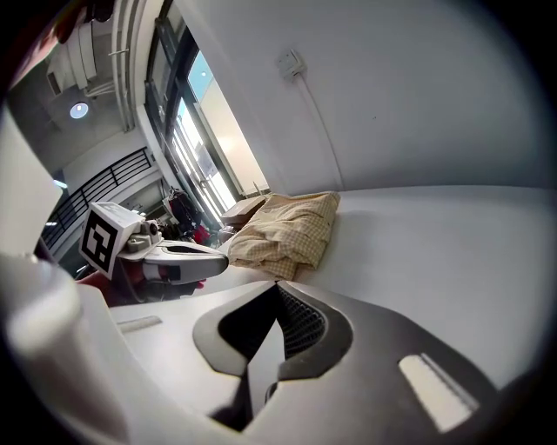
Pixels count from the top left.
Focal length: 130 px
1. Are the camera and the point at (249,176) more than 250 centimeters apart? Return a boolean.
False
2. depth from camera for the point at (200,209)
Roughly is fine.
Roughly 299 centimeters.
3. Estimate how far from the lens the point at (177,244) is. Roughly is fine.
Roughly 18 centimeters.
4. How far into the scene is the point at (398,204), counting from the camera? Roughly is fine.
Roughly 23 centimeters.
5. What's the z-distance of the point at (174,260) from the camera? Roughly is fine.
Roughly 12 centimeters.
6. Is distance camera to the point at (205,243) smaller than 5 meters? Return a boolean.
True
